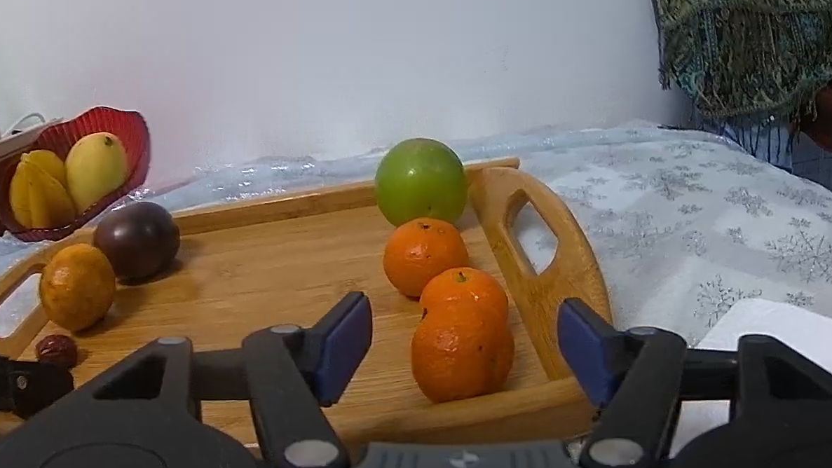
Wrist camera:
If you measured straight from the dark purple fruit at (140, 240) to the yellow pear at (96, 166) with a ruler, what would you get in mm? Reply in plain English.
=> Measured in 3D, the distance from the dark purple fruit at (140, 240) to the yellow pear at (96, 166) is 225 mm.
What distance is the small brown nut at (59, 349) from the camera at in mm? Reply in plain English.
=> In camera coordinates, the small brown nut at (59, 349) has a depth of 201 mm.
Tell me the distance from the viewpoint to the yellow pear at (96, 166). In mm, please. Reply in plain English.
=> The yellow pear at (96, 166) sits 432 mm from the camera.
